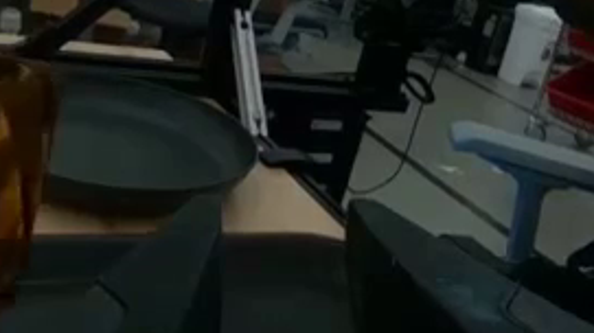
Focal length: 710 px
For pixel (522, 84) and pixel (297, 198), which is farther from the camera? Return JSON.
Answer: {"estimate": "pixel (522, 84)"}
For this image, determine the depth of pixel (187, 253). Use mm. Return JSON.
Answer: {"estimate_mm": 84}
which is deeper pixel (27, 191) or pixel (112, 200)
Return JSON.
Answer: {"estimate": "pixel (112, 200)"}
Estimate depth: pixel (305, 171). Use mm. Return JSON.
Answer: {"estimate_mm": 701}
